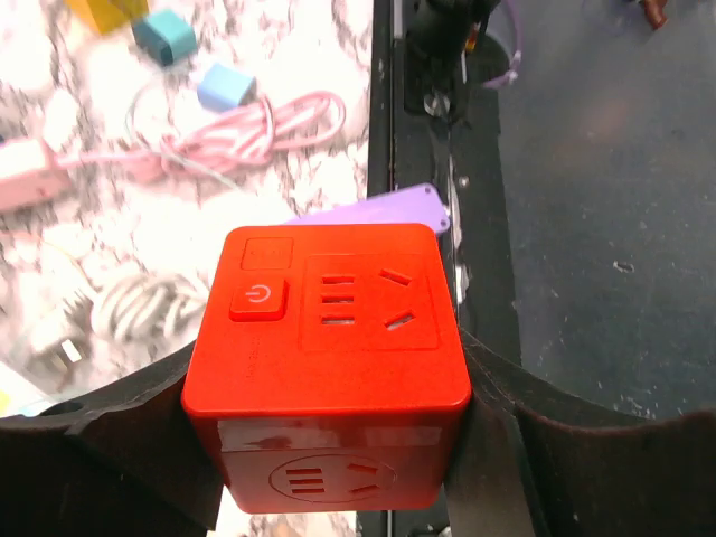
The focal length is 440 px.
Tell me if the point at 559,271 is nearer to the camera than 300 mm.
nope
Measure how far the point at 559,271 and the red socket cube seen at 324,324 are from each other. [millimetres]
416
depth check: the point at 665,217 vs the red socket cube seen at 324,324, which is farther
point at 665,217
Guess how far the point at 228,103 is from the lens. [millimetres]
415
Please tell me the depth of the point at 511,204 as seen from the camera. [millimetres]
470
